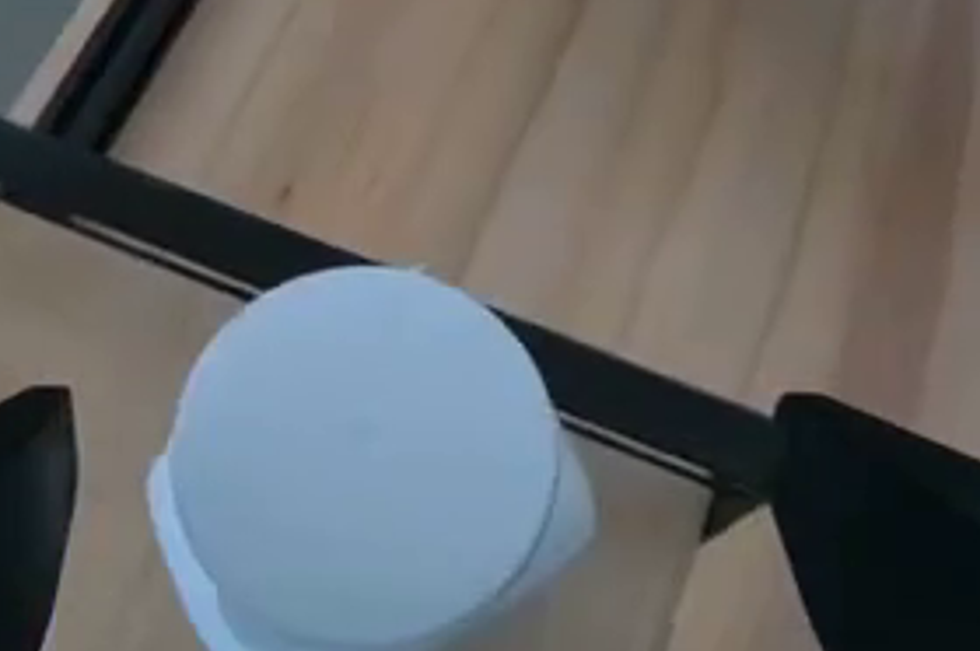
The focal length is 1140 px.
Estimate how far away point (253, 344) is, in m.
0.117
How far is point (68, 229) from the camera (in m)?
0.202
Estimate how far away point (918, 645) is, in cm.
8.6
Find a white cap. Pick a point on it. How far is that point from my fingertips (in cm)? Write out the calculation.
Where the fingertips would meet: at (449, 452), depth ≈ 11.0 cm
White cap: at (362, 453), depth ≈ 11.2 cm
Forward = object depth − fingertip depth = 11.2 − 11.0 = 0.2 cm
Right of the fingertips ≈ -0.8 cm
Down from the fingertips ≈ 0.0 cm
Total distance = √(forward² + right² + down²) = √(0.2² + (-0.8)² + 0.0²) = 0.8 cm
